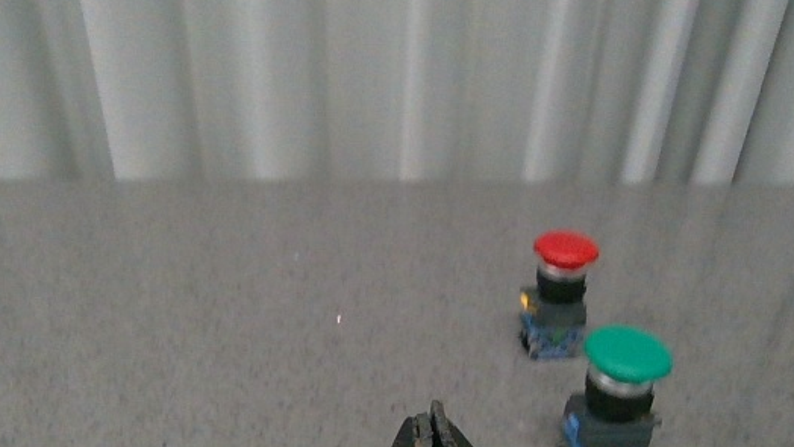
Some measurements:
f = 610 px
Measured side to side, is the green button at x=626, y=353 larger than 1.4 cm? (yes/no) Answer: Yes
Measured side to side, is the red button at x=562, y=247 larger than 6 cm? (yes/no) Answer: No
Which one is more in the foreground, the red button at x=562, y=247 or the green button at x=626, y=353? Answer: Closer: the green button
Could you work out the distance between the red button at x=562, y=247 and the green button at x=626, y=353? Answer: The distance is about 10.7 cm.
